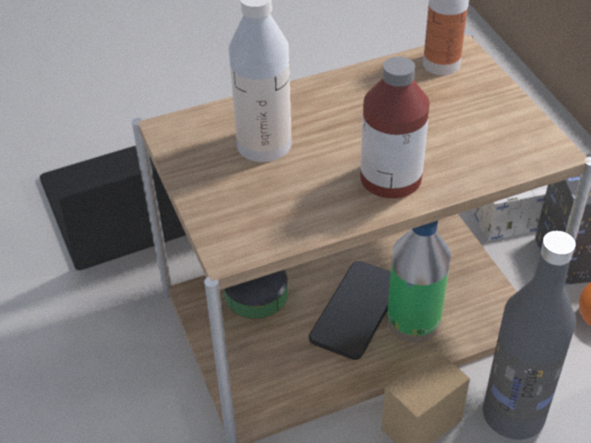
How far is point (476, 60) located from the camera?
112.9 centimetres

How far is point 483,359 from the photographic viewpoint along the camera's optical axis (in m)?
1.19

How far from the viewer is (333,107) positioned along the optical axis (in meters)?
1.07

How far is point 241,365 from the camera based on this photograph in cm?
117.0

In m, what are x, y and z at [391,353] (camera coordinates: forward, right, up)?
(1.179, 0.122, -0.167)

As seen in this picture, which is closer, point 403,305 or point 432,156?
point 432,156

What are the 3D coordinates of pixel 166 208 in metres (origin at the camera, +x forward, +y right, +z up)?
(1.261, -0.174, 0.018)

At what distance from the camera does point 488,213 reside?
4.306ft

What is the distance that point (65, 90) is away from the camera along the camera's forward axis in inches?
63.00

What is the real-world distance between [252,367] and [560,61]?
0.74 m

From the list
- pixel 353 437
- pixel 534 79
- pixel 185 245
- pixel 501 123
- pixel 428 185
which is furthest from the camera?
pixel 534 79

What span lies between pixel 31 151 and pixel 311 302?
553 mm

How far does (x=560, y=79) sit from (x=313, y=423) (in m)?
0.75

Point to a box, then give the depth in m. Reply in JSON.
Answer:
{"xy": [425, 401], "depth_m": 1.042}

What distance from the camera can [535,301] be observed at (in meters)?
0.96

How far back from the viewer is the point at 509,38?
1.66 metres

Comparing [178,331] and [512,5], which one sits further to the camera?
[512,5]

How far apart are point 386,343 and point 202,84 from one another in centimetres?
63.4
